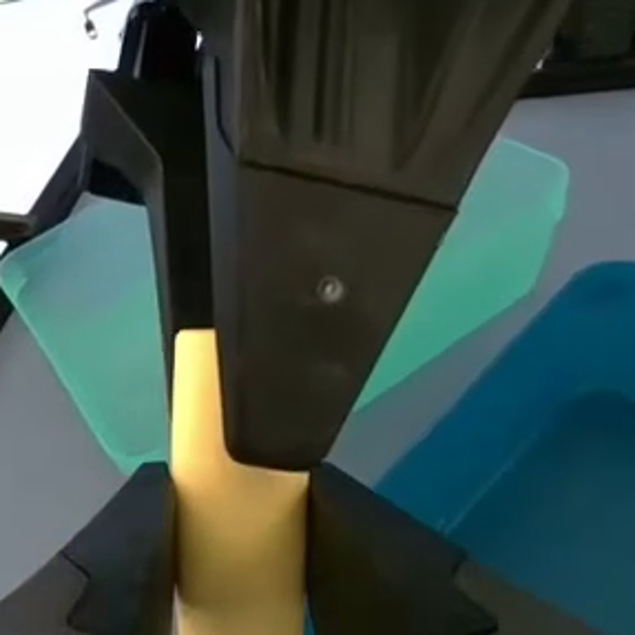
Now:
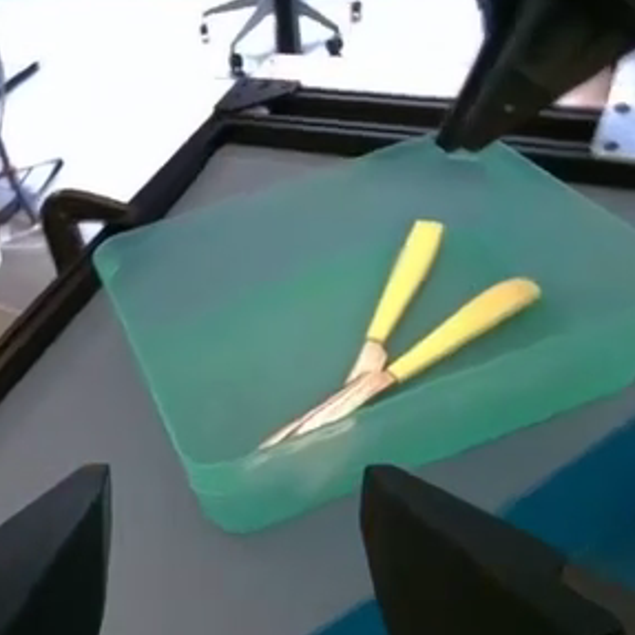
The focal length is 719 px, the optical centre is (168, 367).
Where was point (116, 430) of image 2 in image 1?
[53, 442]
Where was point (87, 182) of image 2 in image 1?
[5, 201]
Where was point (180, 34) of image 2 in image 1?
[64, 35]
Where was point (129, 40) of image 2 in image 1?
[17, 52]
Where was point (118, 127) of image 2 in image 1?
[24, 140]
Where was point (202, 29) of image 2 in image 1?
[87, 26]
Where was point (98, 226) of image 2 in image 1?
[2, 244]
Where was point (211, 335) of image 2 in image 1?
[130, 327]
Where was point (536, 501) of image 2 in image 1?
[453, 421]
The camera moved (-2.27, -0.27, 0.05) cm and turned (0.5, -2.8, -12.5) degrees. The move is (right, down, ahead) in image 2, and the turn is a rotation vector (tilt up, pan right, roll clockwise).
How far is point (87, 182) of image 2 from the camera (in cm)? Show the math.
Match in image 1: (5, 201)
Lens distortion: small
Without the rotation = (5, 201) rotated by (-0.5, 2.8, 12.5) degrees = (80, 182)
Shift in x = 80 - 87 = -7 px, too small to triangulate
Depth by eye ~ 227.8 cm
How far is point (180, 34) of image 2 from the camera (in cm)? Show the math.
Match in image 1: (64, 35)
Lens distortion: small
Without the rotation = (64, 35) rotated by (-0.5, 2.8, 12.5) degrees = (173, 33)
Shift in x = 173 - 180 = -7 px, too small to triangulate
Depth by eye ~ 297.6 cm
